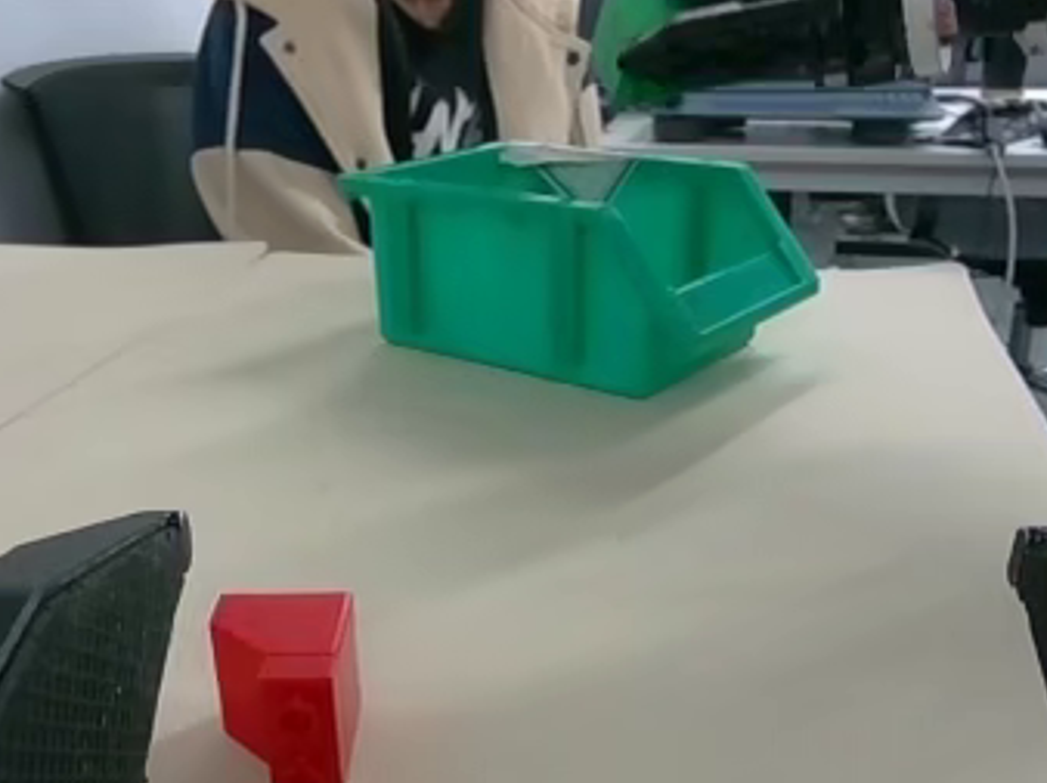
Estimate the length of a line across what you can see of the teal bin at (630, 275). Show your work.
Real size ≈ 19.8 cm
Edge pixels: (376, 253), (814, 292)
Size in the image = √((814 - 376)² + (292 - 253)²) = 440 px
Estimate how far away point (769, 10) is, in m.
0.420
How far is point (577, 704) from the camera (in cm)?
30.5
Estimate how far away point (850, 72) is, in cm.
42.8
